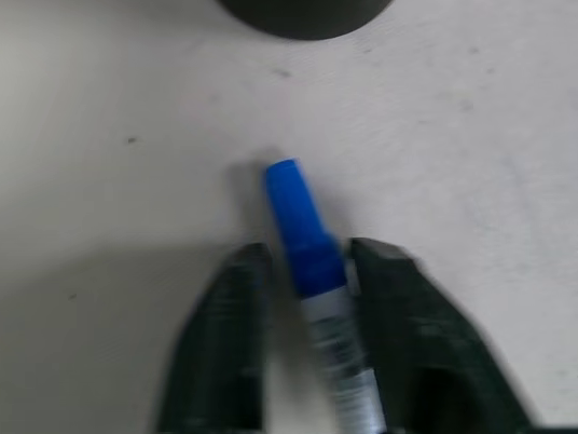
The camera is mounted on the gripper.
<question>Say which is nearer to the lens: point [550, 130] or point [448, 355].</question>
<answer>Point [448, 355].</answer>
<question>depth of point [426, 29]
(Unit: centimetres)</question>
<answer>12.3 cm.</answer>
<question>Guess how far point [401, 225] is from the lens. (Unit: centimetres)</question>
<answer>11.7 cm.</answer>
